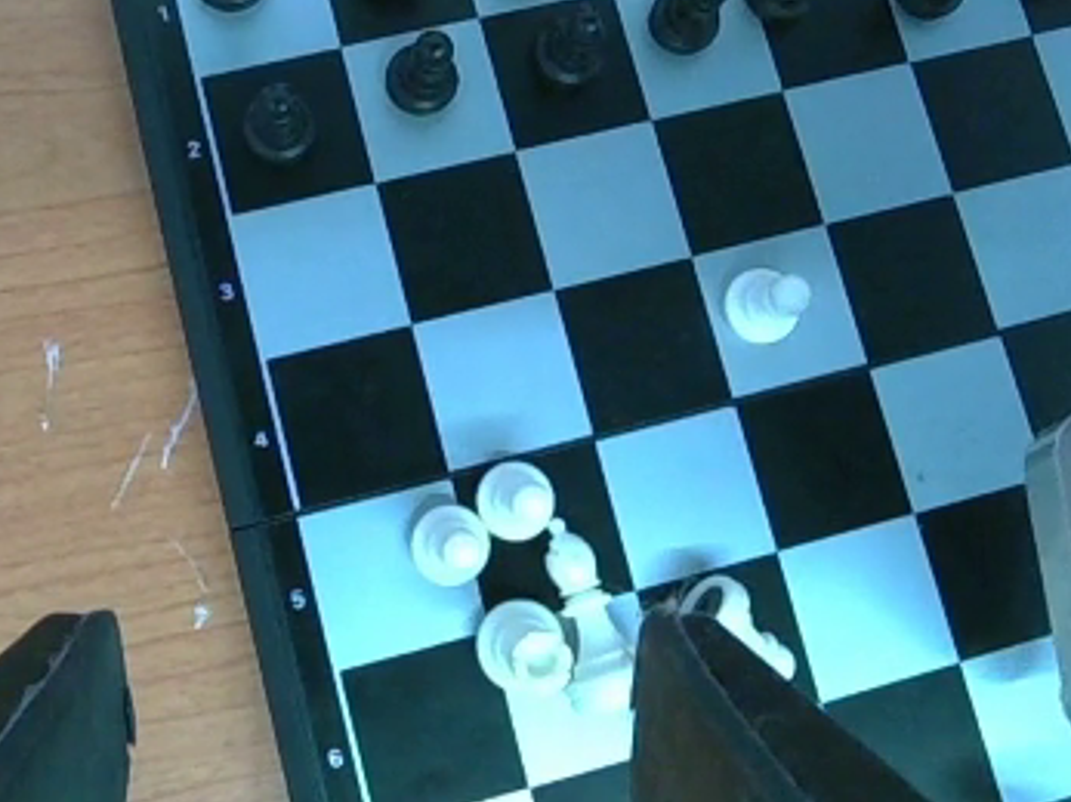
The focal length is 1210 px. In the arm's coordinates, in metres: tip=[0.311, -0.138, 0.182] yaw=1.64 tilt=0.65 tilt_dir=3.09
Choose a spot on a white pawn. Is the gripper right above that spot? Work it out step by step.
White pawn: at (766, 300)
Where the gripper would land: (318, 577)
Offset right in the image ≈ 0.094 m
Offset up in the image ≈ 0.057 m
Image right, in the arm's axes = (cos(yaw), sin(yaw)) = (cos(1.64), sin(1.64)) = (-0.069, 0.998)
Image up, in the arm's axes = (-sin(yaw), cos(yaw)) = (-0.998, -0.069)
Move = offset right × image right + offset up × image up = 0.094 × (-0.069, 0.998) + 0.057 × (-0.998, -0.069) = (-0.063, 0.090) m
New position = tip + move = (0.311, -0.138) + (-0.063, 0.090) = (0.248, -0.048) m
Length of the move = √((-0.063)² + 0.090²) = 0.110 m
Lined up (within 0.02 m)? 0.110 ≥ 0.02, so no
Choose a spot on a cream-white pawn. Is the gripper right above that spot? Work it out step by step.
Cream-white pawn: at (452, 538)
Where the gripper would land: (318, 577)
Offset right in the image ≈ 0.027 m
Offset up in the image ≈ 0.008 m
Image right, in the arm's axes = (cos(yaw), sin(yaw)) = (cos(1.64), sin(1.64)) = (-0.069, 0.998)
Image up, in the arm's axes = (-sin(yaw), cos(yaw)) = (-0.998, -0.069)
Move = offset right × image right + offset up × image up = 0.027 × (-0.069, 0.998) + 0.008 × (-0.998, -0.069) = (-0.010, 0.026) m
New position = tip + move = (0.311, -0.138) + (-0.010, 0.026) = (0.301, -0.112) m
Length of the move = √((-0.010)² + 0.026²) = 0.028 m
Lined up (within 0.02 m)? 0.028 ≥ 0.02, so no
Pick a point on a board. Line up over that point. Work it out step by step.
Board: at (1047, 198)
Where the gripper would land: (318, 577)
Offset right in the image ≈ 0.164 m
Offset up in the image ≈ 0.082 m
Image right, in the arm's axes = (cos(yaw), sin(yaw)) = (cos(1.64), sin(1.64)) = (-0.069, 0.998)
Image up, in the arm's axes = (-sin(yaw), cos(yaw)) = (-0.998, -0.069)
Move = offset right × image right + offset up × image up = 0.164 × (-0.069, 0.998) + 0.082 × (-0.998, -0.069) = (-0.093, 0.158) m
New position = tip + move = (0.311, -0.138) + (-0.093, 0.158) = (0.218, 0.020) m
Length of the move = √((-0.093)² + 0.158²) = 0.183 m
Already lined up (within 0.02 m)? 0.183 ≥ 0.02, so no
